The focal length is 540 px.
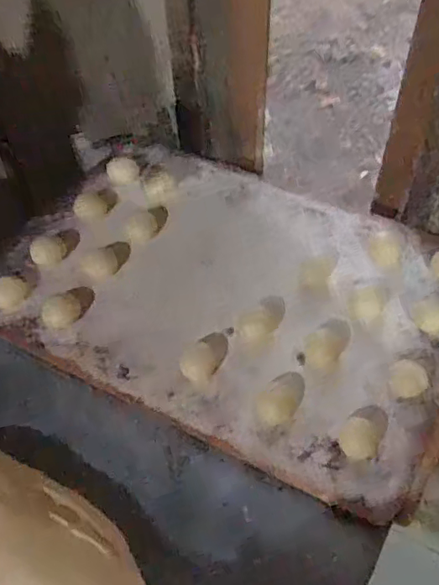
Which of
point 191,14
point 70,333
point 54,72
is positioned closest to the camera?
point 70,333

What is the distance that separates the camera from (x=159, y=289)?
0.730 meters

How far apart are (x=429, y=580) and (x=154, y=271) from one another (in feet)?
3.998

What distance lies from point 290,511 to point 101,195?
0.538 meters

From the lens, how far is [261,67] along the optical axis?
0.861 metres

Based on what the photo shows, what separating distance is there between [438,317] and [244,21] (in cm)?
49.9

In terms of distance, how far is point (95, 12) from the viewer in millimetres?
869

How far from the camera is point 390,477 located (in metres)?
0.542

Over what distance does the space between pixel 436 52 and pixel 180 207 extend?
0.387 metres

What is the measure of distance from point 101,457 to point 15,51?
28.87 inches

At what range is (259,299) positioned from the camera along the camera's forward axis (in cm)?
70.6

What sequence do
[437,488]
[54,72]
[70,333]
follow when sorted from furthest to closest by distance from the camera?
1. [437,488]
2. [54,72]
3. [70,333]

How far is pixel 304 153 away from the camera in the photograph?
1.370 meters

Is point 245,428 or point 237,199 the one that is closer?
point 245,428

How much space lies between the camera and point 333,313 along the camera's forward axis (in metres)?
0.685

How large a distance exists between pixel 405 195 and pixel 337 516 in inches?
19.16

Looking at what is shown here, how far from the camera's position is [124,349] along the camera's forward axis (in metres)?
0.673

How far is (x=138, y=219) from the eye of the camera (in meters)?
0.805

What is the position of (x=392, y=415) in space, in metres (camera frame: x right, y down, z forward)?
(0.195, 0.140, 0.594)

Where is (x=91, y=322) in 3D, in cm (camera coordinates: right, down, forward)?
(-16.3, 4.0, 69.9)

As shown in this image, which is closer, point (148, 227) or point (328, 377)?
point (328, 377)

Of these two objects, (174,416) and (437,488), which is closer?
(174,416)

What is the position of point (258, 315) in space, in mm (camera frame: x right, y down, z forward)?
(49, 30, 689)
